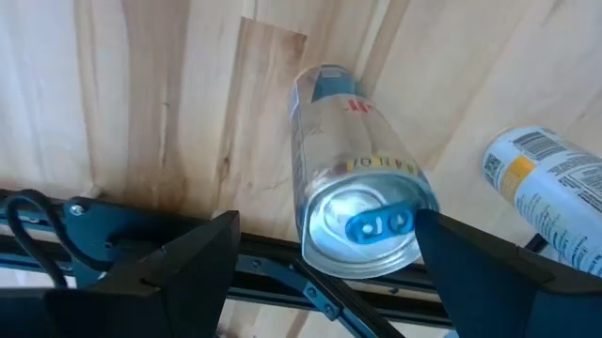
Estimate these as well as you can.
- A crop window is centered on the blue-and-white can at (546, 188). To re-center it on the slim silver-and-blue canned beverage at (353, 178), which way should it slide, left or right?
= left
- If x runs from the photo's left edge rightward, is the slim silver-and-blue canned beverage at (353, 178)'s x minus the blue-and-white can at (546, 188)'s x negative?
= yes
